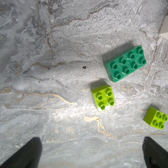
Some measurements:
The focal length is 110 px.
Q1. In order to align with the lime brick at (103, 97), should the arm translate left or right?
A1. Right

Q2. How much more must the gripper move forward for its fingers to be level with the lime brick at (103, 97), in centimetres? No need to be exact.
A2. 8 cm

